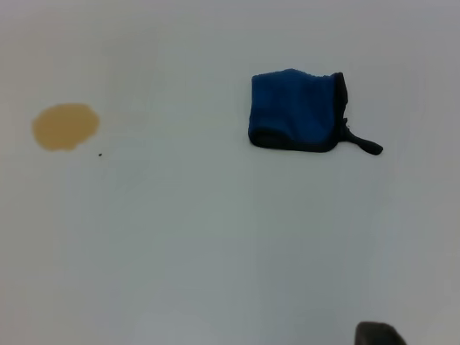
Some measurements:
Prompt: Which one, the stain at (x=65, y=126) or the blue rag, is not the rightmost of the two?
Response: the stain

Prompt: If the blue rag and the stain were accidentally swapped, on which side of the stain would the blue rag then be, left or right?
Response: left

